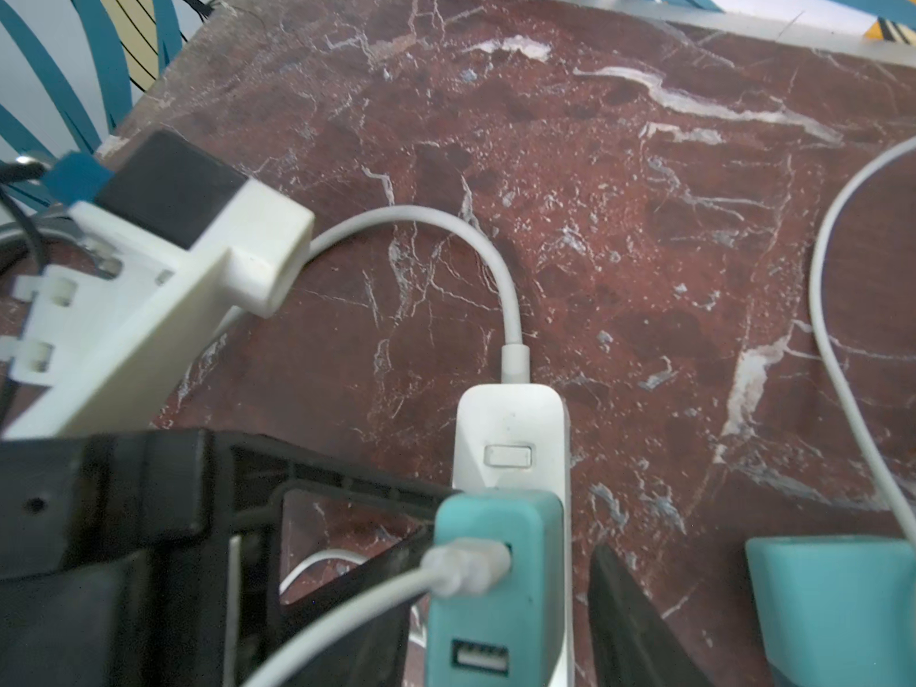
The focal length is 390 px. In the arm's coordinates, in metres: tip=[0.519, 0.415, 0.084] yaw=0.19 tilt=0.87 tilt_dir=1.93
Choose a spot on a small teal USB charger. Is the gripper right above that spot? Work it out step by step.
Small teal USB charger: at (492, 601)
Spot straight below the gripper: (498, 563)
Gap right in the picture: about -0.001 m
Gap up in the picture: about -0.007 m
Picture right, in the arm's axes = (cos(yaw), sin(yaw)) = (cos(0.19), sin(0.19)) = (0.982, 0.189)
Picture up, in the arm's axes = (-sin(yaw), cos(yaw)) = (-0.189, 0.982)
Move = gap right * picture right + gap up * picture up = -0.001 * (0.982, 0.189) + (-0.007) * (-0.189, 0.982) = (0.000, -0.007) m
Target = tip + move = (0.519, 0.415) + (0.000, -0.007) = (0.519, 0.408) m
Length of the move = sqrt(0.000^2 + (-0.007)^2) = 0.007 m
Lined up (within 0.02 m)? 0.007 < 0.02, so yes
